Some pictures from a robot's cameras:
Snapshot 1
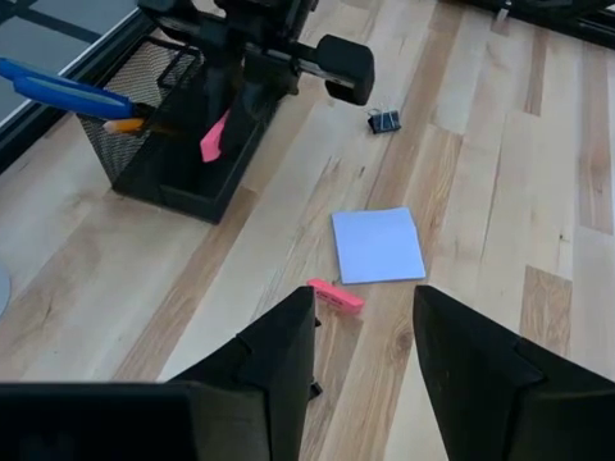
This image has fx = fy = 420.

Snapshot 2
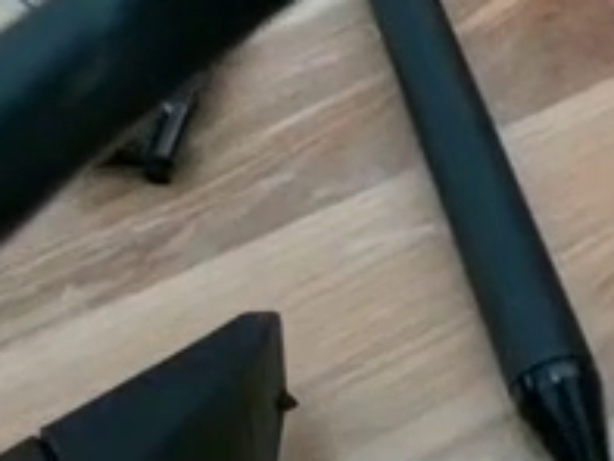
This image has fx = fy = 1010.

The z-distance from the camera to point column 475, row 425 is 10 cm.
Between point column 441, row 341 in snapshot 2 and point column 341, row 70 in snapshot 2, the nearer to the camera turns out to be point column 441, row 341 in snapshot 2.
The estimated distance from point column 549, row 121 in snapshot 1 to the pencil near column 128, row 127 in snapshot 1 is 48 cm.
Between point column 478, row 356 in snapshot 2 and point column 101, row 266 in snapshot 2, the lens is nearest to point column 478, row 356 in snapshot 2.
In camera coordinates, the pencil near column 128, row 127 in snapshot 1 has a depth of 30 cm.
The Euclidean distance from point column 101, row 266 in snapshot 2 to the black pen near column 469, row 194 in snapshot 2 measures 5 cm.
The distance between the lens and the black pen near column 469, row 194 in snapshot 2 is 12 cm.
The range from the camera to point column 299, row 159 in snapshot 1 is 43 cm.
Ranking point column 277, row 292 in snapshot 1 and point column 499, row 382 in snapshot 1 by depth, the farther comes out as point column 277, row 292 in snapshot 1.
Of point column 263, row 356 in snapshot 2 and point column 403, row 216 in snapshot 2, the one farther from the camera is point column 403, row 216 in snapshot 2.
